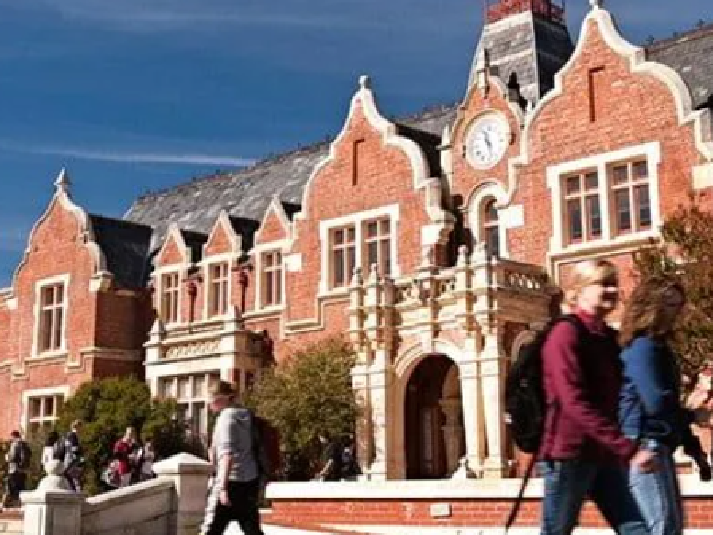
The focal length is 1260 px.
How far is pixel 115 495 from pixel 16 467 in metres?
13.4

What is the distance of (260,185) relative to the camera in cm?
4020

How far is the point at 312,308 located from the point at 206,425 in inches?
164

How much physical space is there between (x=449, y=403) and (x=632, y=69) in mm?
8538

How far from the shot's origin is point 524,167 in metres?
28.9

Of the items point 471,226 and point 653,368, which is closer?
point 653,368

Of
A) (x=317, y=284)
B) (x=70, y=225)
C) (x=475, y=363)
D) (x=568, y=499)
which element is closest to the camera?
(x=568, y=499)

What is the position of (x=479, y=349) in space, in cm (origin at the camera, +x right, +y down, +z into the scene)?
(252, 166, 2620)

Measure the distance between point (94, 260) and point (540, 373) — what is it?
34.6 metres

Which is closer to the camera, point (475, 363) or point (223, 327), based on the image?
point (475, 363)

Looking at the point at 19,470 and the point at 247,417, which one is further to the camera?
the point at 19,470

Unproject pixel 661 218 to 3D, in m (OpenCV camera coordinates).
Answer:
(6.23, -1.01, 25.95)

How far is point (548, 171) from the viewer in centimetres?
2843

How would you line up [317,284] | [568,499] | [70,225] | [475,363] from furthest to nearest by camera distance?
1. [70,225]
2. [317,284]
3. [475,363]
4. [568,499]

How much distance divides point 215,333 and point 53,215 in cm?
994

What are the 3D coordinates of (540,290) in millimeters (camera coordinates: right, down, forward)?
(3950, 476, 27416)

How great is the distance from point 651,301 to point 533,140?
2303cm

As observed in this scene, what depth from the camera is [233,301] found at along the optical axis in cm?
3599

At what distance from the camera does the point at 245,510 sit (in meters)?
10.9

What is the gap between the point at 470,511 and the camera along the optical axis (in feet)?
53.3

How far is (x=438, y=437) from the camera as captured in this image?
97.3 ft

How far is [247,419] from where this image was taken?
431 inches

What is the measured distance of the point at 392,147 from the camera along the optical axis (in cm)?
3234
